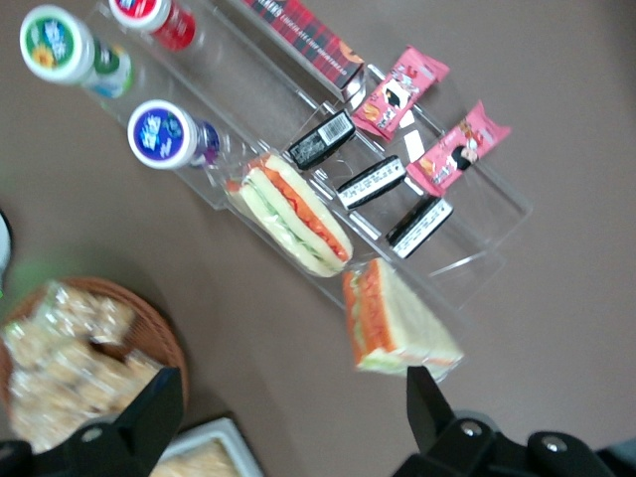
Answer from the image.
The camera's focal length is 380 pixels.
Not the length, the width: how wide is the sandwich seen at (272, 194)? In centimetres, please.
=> 5.2
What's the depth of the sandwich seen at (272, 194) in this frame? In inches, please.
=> 12.2
